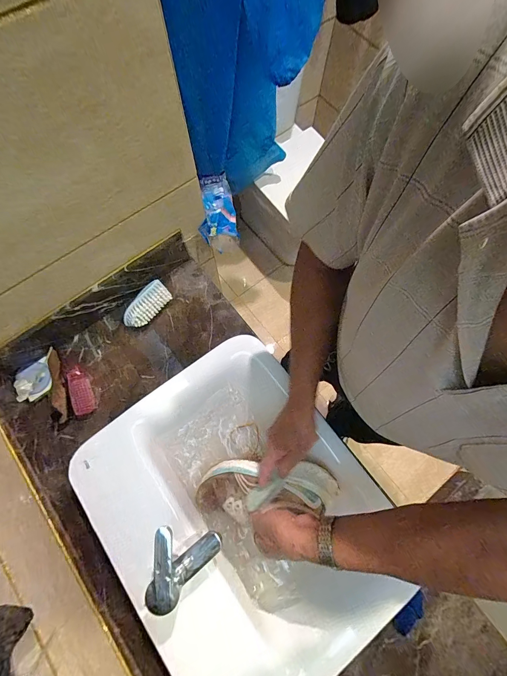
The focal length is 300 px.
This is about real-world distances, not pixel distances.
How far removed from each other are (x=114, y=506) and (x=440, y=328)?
2.074 feet

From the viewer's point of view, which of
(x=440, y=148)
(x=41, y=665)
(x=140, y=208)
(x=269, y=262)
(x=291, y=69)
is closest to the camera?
(x=440, y=148)

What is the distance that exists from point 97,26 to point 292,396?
582 millimetres

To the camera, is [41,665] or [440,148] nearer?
[440,148]

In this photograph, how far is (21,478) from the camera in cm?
55.9

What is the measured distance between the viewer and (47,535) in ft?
1.73

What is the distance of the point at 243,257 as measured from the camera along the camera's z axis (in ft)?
5.03

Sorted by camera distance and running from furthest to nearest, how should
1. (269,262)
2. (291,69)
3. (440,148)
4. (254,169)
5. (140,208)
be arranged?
(269,262) > (254,169) > (291,69) > (140,208) > (440,148)

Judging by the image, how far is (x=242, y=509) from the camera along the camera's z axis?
573 mm

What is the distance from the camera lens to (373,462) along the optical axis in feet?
4.68

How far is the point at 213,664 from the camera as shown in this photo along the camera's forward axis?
50.2 centimetres

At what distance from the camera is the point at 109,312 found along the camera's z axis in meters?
0.76

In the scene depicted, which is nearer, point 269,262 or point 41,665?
point 41,665

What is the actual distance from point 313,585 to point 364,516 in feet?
0.91

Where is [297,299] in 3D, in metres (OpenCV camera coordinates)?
(0.069, -0.061, 0.476)

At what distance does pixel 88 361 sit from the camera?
0.74 m

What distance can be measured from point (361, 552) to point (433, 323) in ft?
0.99

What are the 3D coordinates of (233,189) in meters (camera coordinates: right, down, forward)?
(-0.072, -0.543, 1.115)

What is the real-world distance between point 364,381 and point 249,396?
0.34 m

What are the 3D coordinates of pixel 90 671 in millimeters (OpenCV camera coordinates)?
(-241, 494, 452)

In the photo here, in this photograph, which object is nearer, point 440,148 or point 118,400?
point 440,148

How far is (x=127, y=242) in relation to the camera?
2.122 feet

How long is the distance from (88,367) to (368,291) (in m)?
0.68
